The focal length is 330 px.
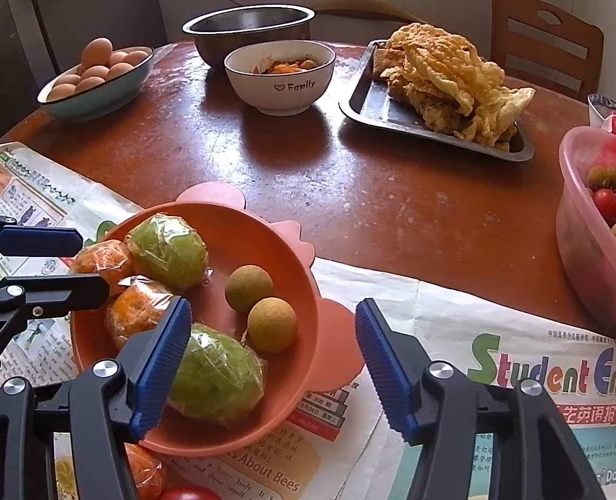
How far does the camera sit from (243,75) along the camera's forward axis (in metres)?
0.267

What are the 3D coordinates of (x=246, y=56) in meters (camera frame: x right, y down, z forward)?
(-0.065, -0.217, 0.321)

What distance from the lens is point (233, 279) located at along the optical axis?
0.174 m

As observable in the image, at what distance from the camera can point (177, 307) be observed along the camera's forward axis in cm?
10.9

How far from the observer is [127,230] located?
0.194 meters

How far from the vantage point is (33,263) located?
20.1cm

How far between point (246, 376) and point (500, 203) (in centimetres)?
23.8

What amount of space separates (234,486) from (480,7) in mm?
1277

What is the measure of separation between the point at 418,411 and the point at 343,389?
9.6 centimetres

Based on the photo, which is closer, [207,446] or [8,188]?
[207,446]

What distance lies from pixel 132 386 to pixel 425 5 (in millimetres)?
1203

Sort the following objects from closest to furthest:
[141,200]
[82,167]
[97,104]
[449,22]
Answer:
[141,200]
[82,167]
[97,104]
[449,22]

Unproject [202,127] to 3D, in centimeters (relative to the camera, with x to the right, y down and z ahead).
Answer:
(-10.9, -12.7, 31.5)

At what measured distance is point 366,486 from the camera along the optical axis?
128 mm

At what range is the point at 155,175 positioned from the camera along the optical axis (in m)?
0.268

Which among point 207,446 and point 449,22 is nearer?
point 207,446

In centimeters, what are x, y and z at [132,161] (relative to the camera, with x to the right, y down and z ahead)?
(-17.0, -8.4, 28.2)

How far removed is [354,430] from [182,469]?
0.287ft

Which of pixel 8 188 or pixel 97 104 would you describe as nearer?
pixel 8 188

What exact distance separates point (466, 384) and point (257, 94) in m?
0.293

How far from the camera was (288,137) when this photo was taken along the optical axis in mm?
299

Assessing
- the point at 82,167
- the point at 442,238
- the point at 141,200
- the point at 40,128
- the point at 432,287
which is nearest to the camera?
the point at 432,287

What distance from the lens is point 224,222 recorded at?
203 mm
